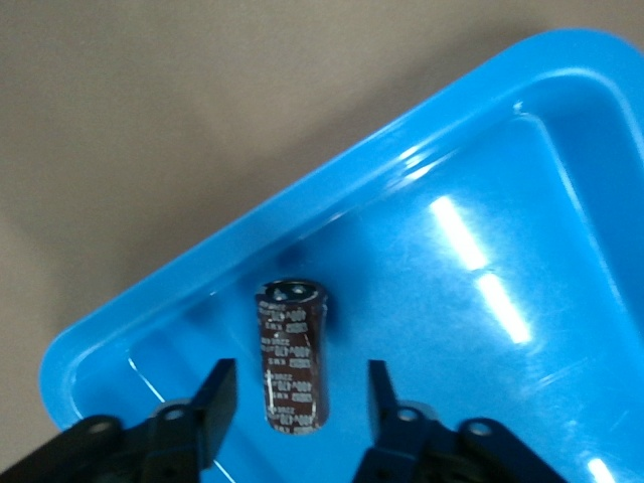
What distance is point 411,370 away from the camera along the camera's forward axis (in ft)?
0.610

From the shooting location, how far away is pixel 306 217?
13.4cm

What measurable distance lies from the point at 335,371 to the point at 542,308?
0.100m

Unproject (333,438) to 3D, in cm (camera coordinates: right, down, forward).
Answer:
(0.4, 9.9, 19.9)

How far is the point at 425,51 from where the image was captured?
15.0 cm

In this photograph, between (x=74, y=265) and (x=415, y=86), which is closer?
(x=415, y=86)

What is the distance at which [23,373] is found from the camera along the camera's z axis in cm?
19.4

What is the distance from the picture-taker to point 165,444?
9.6cm

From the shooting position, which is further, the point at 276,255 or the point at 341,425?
the point at 341,425

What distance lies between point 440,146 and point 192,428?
118mm

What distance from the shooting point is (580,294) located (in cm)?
17.3

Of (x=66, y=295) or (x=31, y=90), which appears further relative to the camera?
(x=66, y=295)

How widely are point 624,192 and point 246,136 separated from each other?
0.487 feet

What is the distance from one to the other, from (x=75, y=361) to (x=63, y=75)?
0.373 ft

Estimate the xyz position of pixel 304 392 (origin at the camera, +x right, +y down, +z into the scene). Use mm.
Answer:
(-9, 62, 163)

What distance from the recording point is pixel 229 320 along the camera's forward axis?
0.586 feet

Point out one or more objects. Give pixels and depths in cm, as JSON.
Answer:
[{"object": "tray", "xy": [332, 192], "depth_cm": 13.1}, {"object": "electrolytic capacitor", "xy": [292, 342], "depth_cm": 15.1}]

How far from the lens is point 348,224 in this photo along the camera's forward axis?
16.5cm
